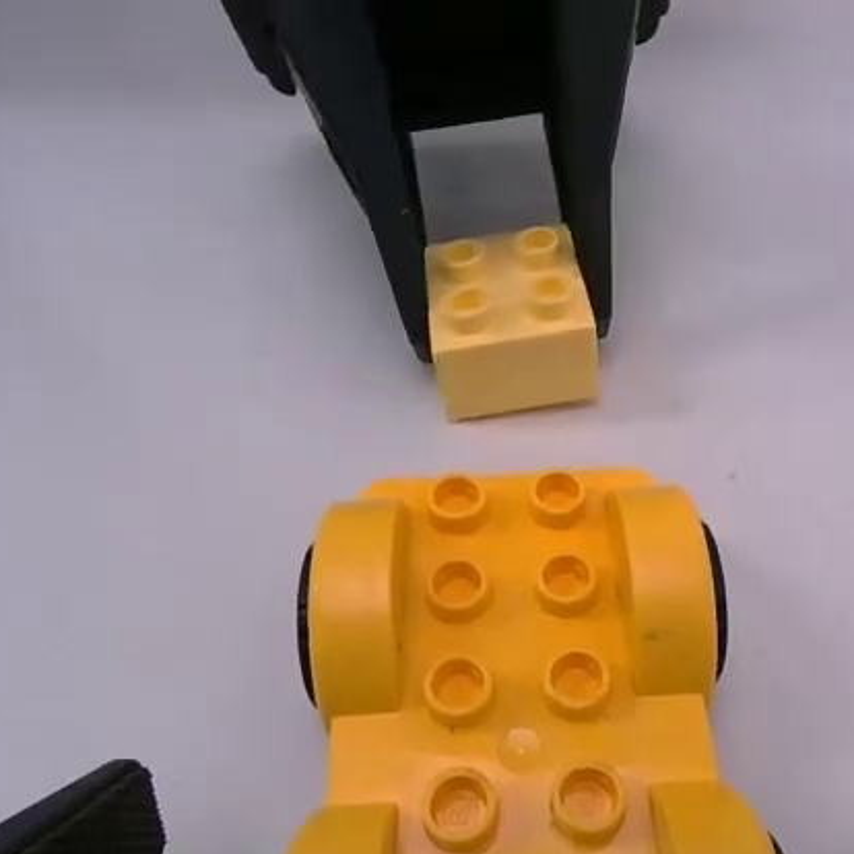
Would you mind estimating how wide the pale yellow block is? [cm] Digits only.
3.2
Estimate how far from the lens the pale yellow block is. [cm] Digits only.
16.2
